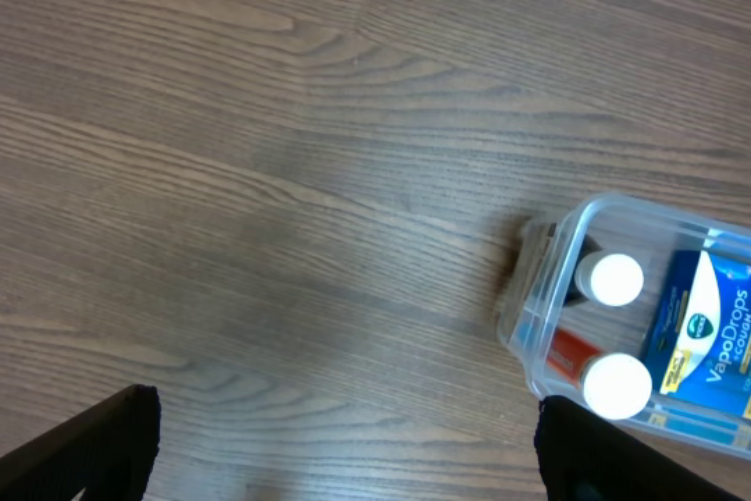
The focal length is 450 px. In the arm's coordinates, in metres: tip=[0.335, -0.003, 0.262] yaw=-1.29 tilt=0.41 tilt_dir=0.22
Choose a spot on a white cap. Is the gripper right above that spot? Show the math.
White cap: at (615, 384)
Spot straight below the gripper: (336, 277)
Gap right in the picture: about 0.143 m
Gap up in the picture: about -0.039 m
Picture right, in the arm's axes = (cos(yaw), sin(yaw)) = (cos(-1.29), sin(-1.29)) = (0.277, -0.961)
Picture up, in the arm's axes = (-sin(yaw), cos(yaw)) = (0.961, 0.277)
Move = gap right * picture right + gap up * picture up = 0.143 * (0.277, -0.961) + (-0.039) * (0.961, 0.277) = (0.002, -0.148) m
New position = tip + move = (0.335, -0.003) + (0.002, -0.148) = (0.337, -0.151) m
Length of the move = sqrt(0.002^2 + (-0.148)^2) = 0.148 m
Lined up (within 0.02 m)? 0.148 >= 0.02, so no
